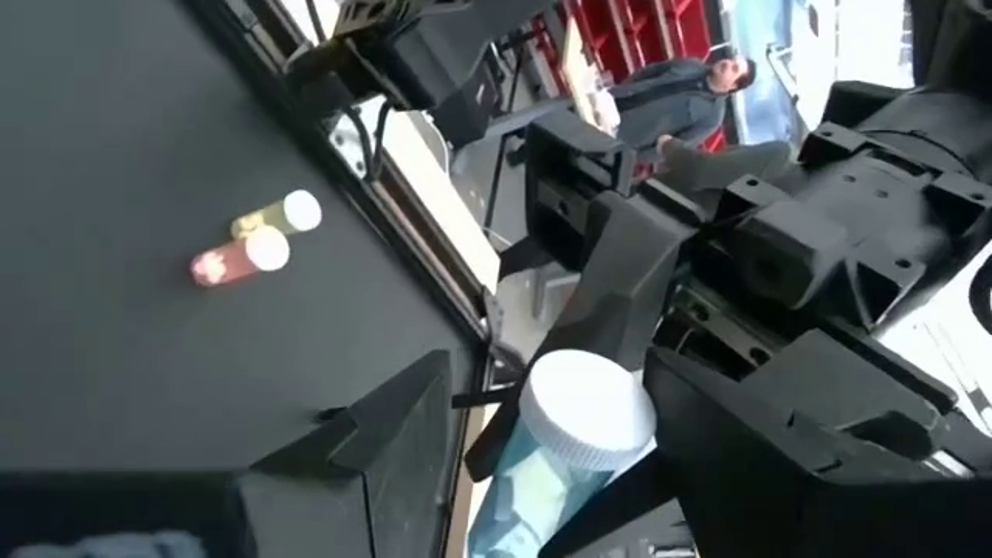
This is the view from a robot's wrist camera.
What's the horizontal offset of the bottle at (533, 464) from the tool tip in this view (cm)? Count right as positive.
-0.4
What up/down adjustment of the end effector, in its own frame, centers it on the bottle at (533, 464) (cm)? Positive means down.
1.2
